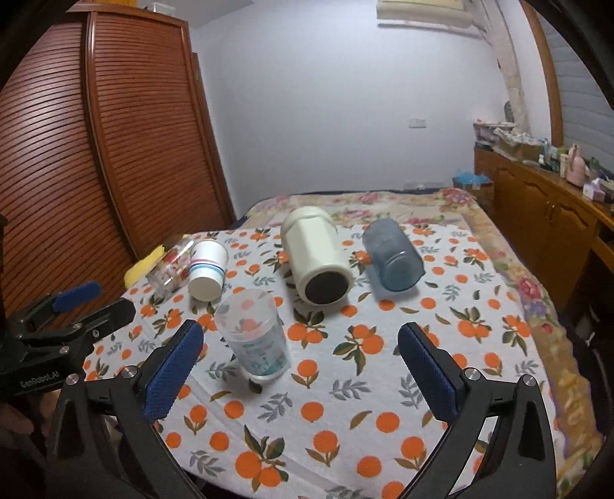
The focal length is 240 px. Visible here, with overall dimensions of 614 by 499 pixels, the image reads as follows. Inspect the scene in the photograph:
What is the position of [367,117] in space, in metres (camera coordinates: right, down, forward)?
(0.590, -1.225, 1.792)

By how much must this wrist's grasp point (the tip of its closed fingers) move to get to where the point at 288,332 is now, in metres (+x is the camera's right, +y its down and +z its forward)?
(-0.017, 0.057, 0.140)

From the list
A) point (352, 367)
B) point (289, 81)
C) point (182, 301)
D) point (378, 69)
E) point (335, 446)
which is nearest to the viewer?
point (335, 446)

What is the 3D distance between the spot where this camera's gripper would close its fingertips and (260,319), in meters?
0.071

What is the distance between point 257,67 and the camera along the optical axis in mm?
1690

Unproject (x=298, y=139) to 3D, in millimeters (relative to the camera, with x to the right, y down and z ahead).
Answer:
(-25, -1084, 2041)

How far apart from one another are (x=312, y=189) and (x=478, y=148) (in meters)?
1.722

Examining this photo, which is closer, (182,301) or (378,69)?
(182,301)

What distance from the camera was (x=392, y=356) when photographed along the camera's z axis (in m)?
0.216

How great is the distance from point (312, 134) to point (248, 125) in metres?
0.649

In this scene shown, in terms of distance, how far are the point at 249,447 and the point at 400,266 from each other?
0.259 m

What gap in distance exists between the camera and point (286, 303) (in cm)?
31.5

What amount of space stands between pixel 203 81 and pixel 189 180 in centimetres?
162.9

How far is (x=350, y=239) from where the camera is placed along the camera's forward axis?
1.432 ft

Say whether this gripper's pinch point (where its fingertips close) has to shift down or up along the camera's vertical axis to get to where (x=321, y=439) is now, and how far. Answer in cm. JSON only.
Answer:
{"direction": "down", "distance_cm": 12.1}

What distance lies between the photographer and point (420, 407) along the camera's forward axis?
160 mm

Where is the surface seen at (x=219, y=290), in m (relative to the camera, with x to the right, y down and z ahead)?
(-0.120, 0.053, 0.332)

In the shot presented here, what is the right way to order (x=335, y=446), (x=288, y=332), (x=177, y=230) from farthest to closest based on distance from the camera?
(x=177, y=230) > (x=288, y=332) > (x=335, y=446)

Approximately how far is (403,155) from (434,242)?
74.90 inches

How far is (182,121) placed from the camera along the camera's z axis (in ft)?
3.283

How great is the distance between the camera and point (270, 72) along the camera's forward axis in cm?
170.7

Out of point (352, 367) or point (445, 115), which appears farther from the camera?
point (445, 115)

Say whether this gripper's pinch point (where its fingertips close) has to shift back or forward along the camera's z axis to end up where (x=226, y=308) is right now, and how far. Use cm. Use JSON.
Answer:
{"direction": "forward", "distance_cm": 7.4}

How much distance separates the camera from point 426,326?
0.778 feet

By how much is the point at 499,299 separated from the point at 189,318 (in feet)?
1.468

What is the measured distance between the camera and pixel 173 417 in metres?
0.177

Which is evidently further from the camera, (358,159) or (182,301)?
(358,159)
